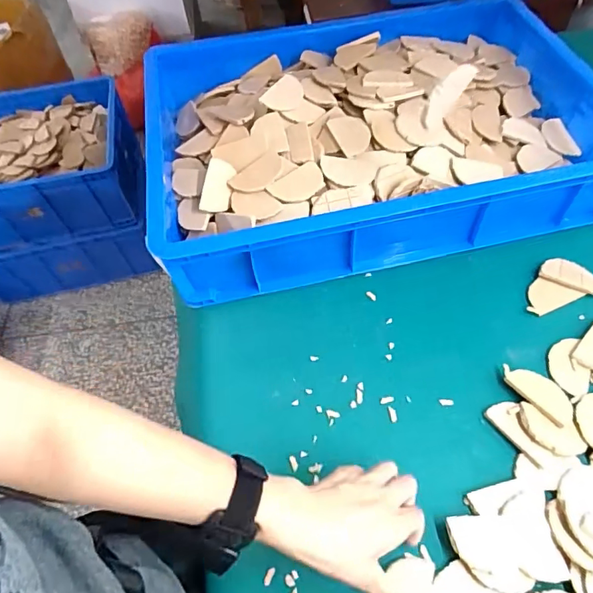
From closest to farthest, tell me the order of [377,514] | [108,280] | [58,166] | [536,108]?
[377,514], [536,108], [58,166], [108,280]

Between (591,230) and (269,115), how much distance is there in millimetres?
450

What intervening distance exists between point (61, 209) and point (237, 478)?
3.842ft

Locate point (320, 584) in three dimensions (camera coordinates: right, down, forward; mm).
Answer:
(22, 250, 436)

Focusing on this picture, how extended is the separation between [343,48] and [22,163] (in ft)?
3.246

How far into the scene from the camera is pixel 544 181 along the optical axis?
1.684ft

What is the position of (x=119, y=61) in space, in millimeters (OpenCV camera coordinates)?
(-669, -893, 1758)

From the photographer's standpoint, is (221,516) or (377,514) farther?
(377,514)

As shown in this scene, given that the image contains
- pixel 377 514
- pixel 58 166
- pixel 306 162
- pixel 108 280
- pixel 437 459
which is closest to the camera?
pixel 377 514

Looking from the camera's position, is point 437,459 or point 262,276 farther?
point 262,276

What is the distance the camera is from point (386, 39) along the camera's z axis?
0.730m

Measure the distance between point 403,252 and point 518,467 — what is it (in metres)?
0.268

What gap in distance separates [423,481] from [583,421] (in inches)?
6.91

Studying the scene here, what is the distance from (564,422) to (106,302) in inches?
53.63

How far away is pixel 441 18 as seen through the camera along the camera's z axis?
76.0 cm

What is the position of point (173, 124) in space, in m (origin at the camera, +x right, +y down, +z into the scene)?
(-0.190, -0.266, 0.721)

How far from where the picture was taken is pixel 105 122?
138.4cm

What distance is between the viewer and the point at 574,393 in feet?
1.639

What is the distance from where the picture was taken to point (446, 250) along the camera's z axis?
59.8cm

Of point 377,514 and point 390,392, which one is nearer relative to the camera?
point 377,514

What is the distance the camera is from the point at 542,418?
48.0 centimetres

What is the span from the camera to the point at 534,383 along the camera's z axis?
1.648 feet

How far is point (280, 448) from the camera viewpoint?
1.631 feet
